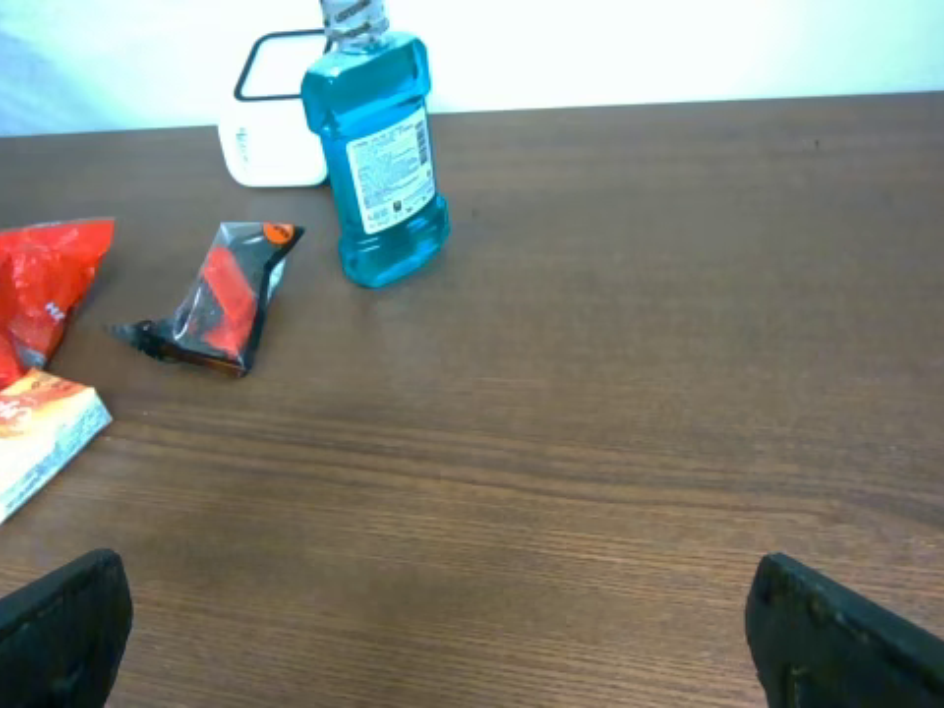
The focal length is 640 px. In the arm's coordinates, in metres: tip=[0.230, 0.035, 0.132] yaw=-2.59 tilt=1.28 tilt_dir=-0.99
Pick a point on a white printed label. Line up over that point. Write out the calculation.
White printed label: at (390, 156)
Going straight down, the gripper lands: below the image
Gap right in the image ~ -0.035 m
Gap up in the image ~ 0.296 m
Image right, in the arm's axes = (cos(yaw), sin(yaw)) = (cos(-2.59), sin(-2.59)) = (-0.852, -0.524)
Image up, in the arm's axes = (-sin(yaw), cos(yaw)) = (0.524, -0.852)
Move = gap right * image right + gap up * image up = -0.035 * (-0.852, -0.524) + 0.296 * (0.524, -0.852) = (0.185, -0.234) m
Target = tip + move = (0.230, 0.035) + (0.185, -0.234) = (0.415, -0.199) m
Length of the move = sqrt(0.185**2 + (-0.234)**2) = 0.298 m
Lined up before moving (within 0.02 m)? 0.298 >= 0.02, so no
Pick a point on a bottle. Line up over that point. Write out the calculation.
Bottle: at (368, 81)
Going straight down, the gripper lands: below the image
Gap right in the image ~ -0.038 m
Gap up in the image ~ 0.293 m
Image right, in the arm's axes = (cos(yaw), sin(yaw)) = (cos(-2.59), sin(-2.59)) = (-0.852, -0.524)
Image up, in the arm's axes = (-sin(yaw), cos(yaw)) = (0.524, -0.852)
Move = gap right * image right + gap up * image up = -0.038 * (-0.852, -0.524) + 0.293 * (0.524, -0.852) = (0.186, -0.230) m
Target = tip + move = (0.230, 0.035) + (0.186, -0.230) = (0.416, -0.195) m
Length of the move = sqrt(0.186**2 + (-0.230)**2) = 0.296 m
Lined up before moving (within 0.02 m)? 0.296 >= 0.02, so no
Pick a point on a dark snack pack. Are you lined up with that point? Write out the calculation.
Dark snack pack: at (207, 337)
Going straight down, the gripper lands: below the image
Gap right in the image ~ -0.143 m
Gap up in the image ~ 0.223 m
Image right, in the arm's axes = (cos(yaw), sin(yaw)) = (cos(-2.59), sin(-2.59)) = (-0.852, -0.524)
Image up, in the arm's axes = (-sin(yaw), cos(yaw)) = (0.524, -0.852)
Move = gap right * image right + gap up * image up = -0.143 * (-0.852, -0.524) + 0.223 * (0.524, -0.852) = (0.239, -0.115) m
Target = tip + move = (0.230, 0.035) + (0.239, -0.115) = (0.469, -0.080) m
Length of the move = sqrt(0.239**2 + (-0.115)**2) = 0.265 m
Lined up (within 0.02 m)? 0.265 >= 0.02, so no
